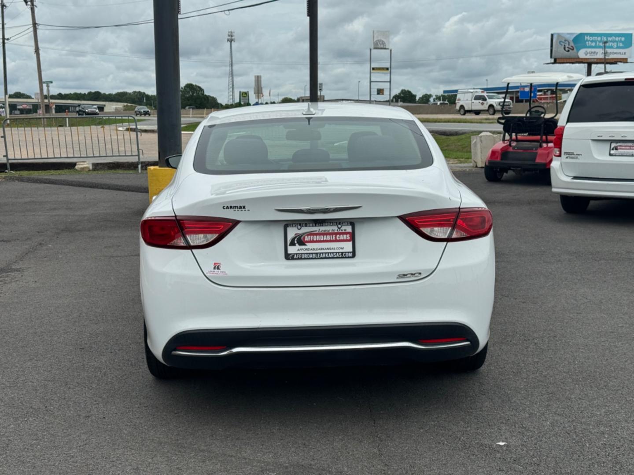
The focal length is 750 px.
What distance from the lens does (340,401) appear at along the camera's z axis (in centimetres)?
408

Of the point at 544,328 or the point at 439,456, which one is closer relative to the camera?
the point at 439,456

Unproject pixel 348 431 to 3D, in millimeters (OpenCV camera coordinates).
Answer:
(153, 956, 3680)

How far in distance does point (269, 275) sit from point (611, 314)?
3.30m

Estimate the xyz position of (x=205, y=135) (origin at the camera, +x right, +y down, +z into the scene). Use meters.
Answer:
(-0.69, -0.63, 4.61)

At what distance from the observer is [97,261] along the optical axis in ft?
26.0

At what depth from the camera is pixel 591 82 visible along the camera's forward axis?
32.4 ft

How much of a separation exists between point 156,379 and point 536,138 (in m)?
11.6

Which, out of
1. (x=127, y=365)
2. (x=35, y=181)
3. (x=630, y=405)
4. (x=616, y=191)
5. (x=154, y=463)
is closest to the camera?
(x=154, y=463)

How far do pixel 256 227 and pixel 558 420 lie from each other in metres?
1.79

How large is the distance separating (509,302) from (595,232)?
12.4 feet

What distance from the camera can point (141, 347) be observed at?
16.5ft

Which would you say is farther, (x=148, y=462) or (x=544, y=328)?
(x=544, y=328)

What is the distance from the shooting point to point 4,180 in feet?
52.0

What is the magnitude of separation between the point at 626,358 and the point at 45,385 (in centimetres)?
353

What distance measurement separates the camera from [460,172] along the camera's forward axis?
17438mm

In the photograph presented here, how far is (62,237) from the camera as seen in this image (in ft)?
30.6

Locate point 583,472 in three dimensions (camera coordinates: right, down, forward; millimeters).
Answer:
(1141, 1007, 3207)

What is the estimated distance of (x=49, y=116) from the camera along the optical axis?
16.8 metres

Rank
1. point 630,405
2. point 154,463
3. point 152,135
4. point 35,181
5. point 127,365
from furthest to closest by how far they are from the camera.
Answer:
1. point 152,135
2. point 35,181
3. point 127,365
4. point 630,405
5. point 154,463

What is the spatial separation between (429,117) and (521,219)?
4498cm

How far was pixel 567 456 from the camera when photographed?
3.36m
